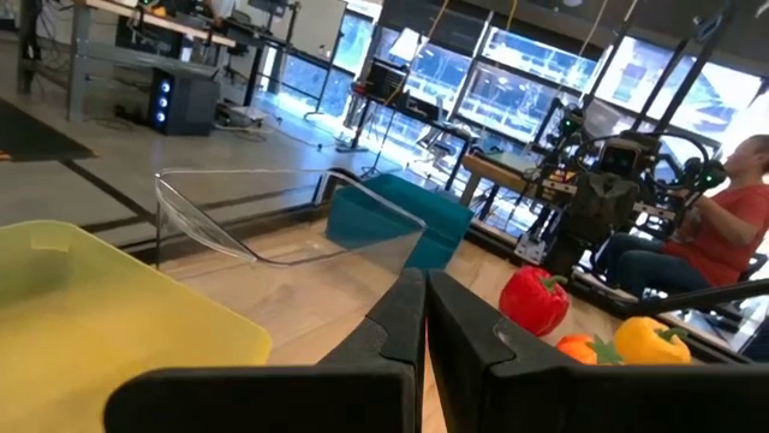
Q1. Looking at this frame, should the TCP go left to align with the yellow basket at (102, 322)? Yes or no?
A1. Yes.

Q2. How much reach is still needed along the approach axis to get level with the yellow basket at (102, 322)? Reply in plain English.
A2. 12.9 centimeters.

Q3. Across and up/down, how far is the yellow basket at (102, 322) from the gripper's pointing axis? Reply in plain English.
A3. You'd move 20.8 centimeters to the left and 10.2 centimeters down.

